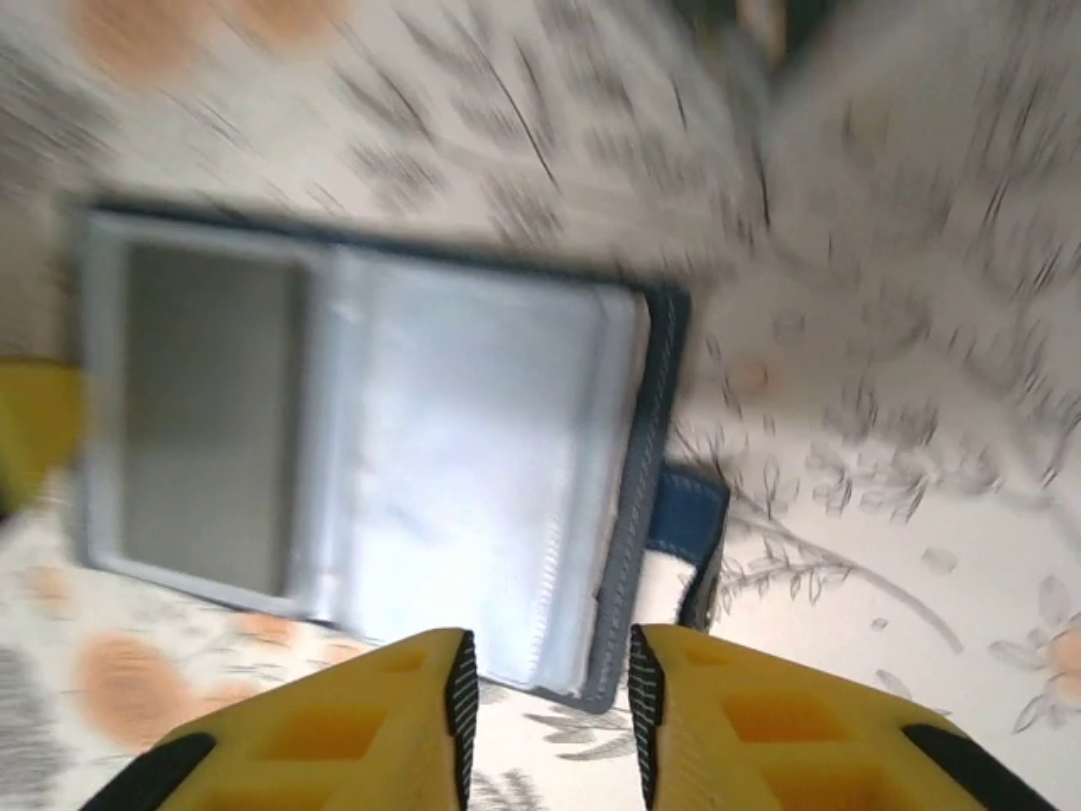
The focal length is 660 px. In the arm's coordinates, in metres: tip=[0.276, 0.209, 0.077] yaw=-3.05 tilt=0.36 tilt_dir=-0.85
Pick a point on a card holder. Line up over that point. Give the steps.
Card holder: pixel (301, 443)
Where the gripper would land: (610, 514)
Gap right in the picture ≈ -0.080 m
Gap up in the picture ≈ 0.015 m
Picture right, in the arm's axes = (cos(yaw), sin(yaw)) = (cos(-3.05), sin(-3.05)) = (-0.996, -0.091)
Picture up, in the arm's axes = (-sin(yaw), cos(yaw)) = (0.091, -0.996)
Move = gap right · picture right + gap up · picture up = -0.080 · (-0.996, -0.091) + 0.015 · (0.091, -0.996) = (0.081, -0.008) m
Target = tip + move = (0.276, 0.209) + (0.081, -0.008) = (0.357, 0.201) m
Length of the move = √(0.081² + (-0.008)²) = 0.081 m
Lined up already (within 0.02 m)? 0.081 ≥ 0.02, so no
